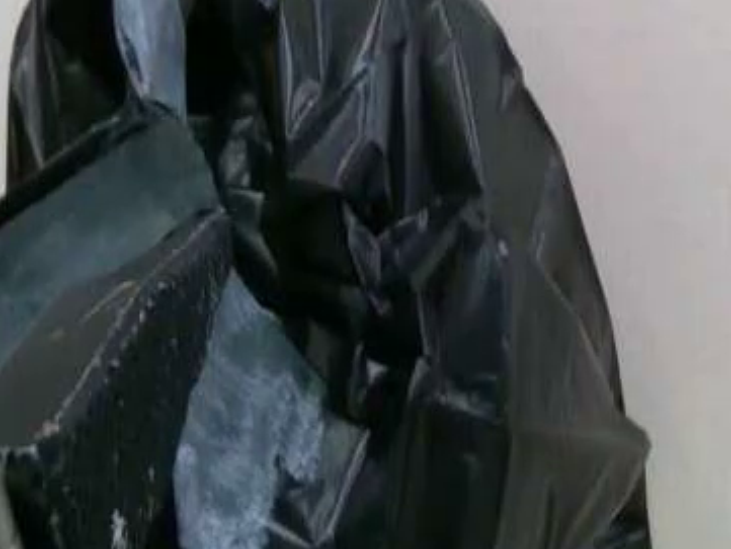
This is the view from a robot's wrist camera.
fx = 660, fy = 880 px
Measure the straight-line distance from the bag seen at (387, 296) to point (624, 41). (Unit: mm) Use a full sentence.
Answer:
The distance from the bag seen at (387, 296) to point (624, 41) is 192 millimetres.
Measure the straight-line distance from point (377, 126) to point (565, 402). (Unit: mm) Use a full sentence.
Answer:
The distance from point (377, 126) to point (565, 402) is 94 millimetres.
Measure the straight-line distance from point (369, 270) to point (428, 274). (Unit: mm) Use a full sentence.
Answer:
The distance from point (369, 270) to point (428, 274) is 22 millimetres.
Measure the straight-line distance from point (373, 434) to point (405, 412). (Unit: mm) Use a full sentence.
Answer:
The distance from point (373, 434) to point (405, 412) is 11 millimetres.
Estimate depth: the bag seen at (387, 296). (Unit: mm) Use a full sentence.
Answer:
The bag seen at (387, 296) appears at a camera distance of 211 millimetres.
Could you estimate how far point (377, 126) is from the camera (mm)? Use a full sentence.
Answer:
The depth at point (377, 126) is 225 millimetres.
